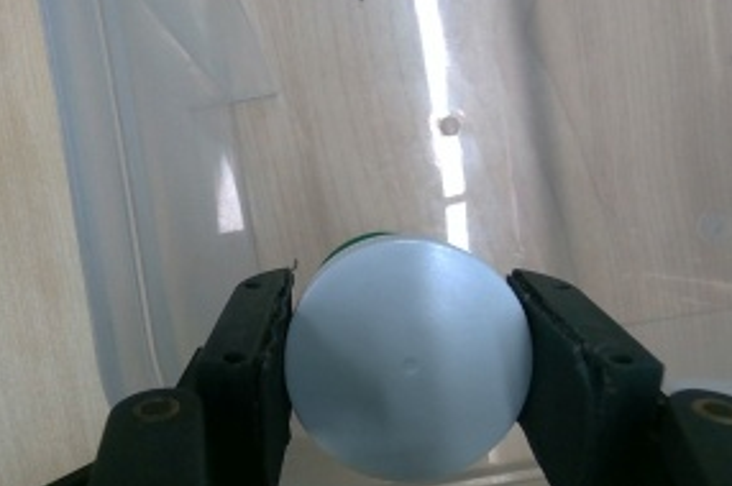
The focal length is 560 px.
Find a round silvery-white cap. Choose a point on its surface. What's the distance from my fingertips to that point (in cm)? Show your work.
Where the fingertips would meet: pixel (396, 310), depth ≈ 11.2 cm
Round silvery-white cap: pixel (408, 346), depth ≈ 8.7 cm
Ahead = object depth - fingertip depth = 8.7 - 11.2 = -2.5 cm
Right of the fingertips ≈ 0.0 cm
Down from the fingertips ≈ 0.4 cm
Total distance = √(ahead² + right² + down²) = √((-2.5)² + 0.0² + 0.4²) = 2.5 cm
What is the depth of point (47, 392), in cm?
18.3
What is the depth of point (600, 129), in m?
0.18
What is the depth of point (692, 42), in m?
0.18
